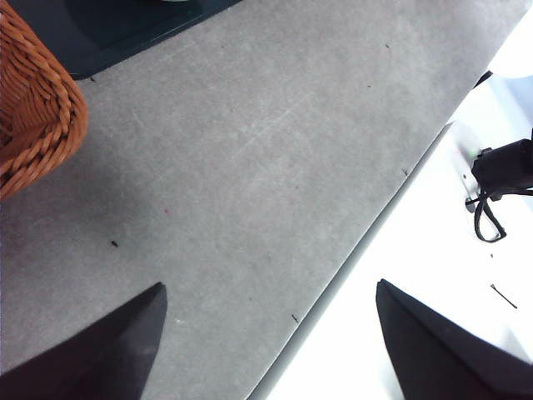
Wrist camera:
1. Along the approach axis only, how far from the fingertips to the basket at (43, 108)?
about 4.5 inches
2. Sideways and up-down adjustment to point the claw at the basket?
left by 5.2 inches / up by 1.7 inches
